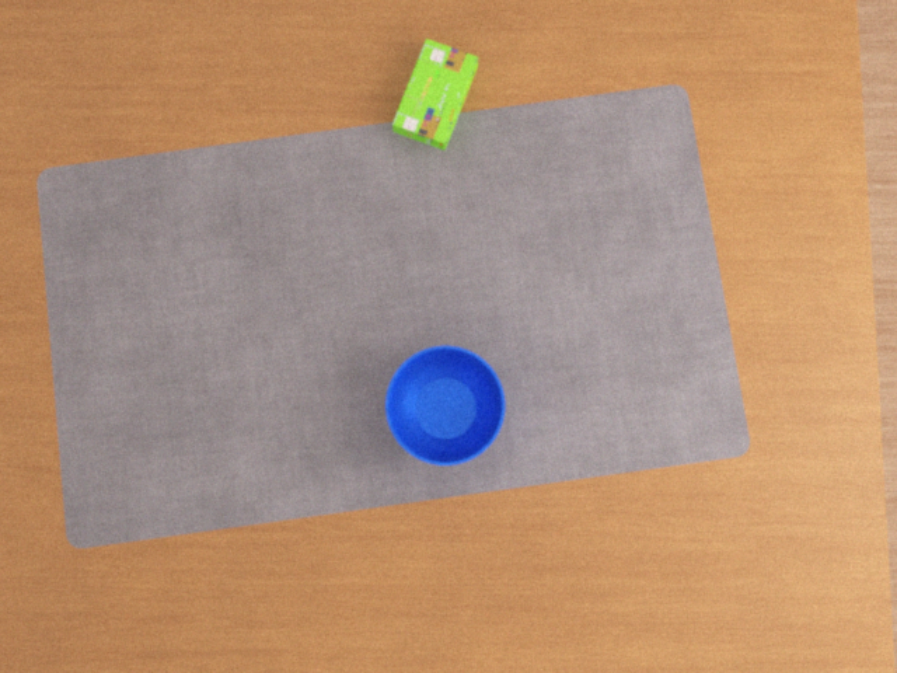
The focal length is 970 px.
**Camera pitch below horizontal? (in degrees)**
about 82 deg

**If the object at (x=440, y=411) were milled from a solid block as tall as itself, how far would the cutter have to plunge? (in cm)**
about 4.5 centimeters

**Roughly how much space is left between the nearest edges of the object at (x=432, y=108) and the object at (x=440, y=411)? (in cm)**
about 19.5 centimeters

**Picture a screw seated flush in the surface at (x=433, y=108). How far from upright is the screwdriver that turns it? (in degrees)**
about 0 deg

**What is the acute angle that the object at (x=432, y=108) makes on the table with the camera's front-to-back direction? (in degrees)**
about 22 deg

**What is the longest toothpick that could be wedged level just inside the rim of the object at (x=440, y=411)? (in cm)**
about 10.0 centimeters

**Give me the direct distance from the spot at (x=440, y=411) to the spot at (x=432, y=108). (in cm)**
about 28.4 centimeters

